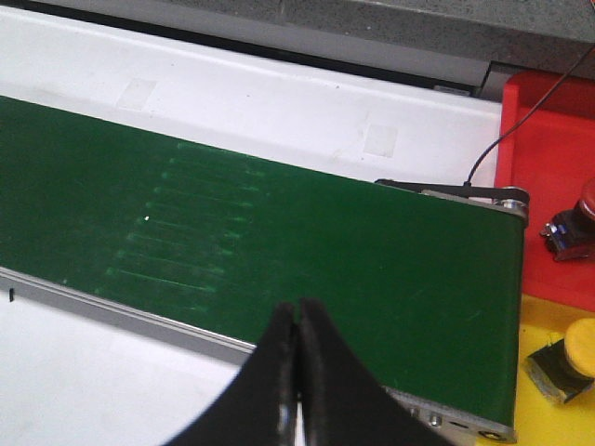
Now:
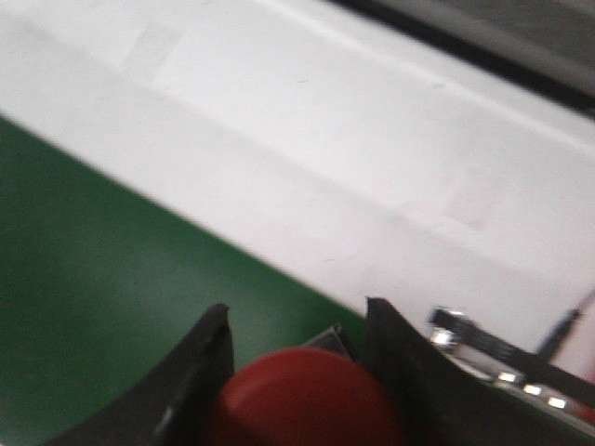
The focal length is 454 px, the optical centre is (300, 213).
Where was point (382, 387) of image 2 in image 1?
on the gripper
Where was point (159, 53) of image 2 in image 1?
[145, 93]
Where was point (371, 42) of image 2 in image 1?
[291, 70]
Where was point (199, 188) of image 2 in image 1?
hidden
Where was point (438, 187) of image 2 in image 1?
[354, 138]
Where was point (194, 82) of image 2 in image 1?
[173, 106]
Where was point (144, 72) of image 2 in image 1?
[135, 105]
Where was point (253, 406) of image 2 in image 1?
moved
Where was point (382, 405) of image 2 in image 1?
on the gripper
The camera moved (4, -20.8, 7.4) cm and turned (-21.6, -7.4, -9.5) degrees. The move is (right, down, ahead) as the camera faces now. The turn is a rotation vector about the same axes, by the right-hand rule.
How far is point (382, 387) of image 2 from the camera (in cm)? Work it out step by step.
Match in image 1: it moves with the camera, so can't triangulate
Depth by eye ≈ 8.9 cm
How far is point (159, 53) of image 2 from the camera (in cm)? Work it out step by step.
Match in image 1: (145, 93)
Lens distortion: small
With the camera's turn undone = (145, 93) rotated by (21.6, 7.4, 9.5) degrees = (225, -138)
Disparity in y = -138 − 53 = -191 px
Pixels from centre = -138 − 213 = -351 px
Depth = (focal length × move down − pixels from centre × move ahead) / disparity = (454 × (-20.8) − (-351) × 7.4) / (-191) = (-9443.2 − (-2597.4)) / (-191) = -6845.8 / (-191) = 35.8 cm
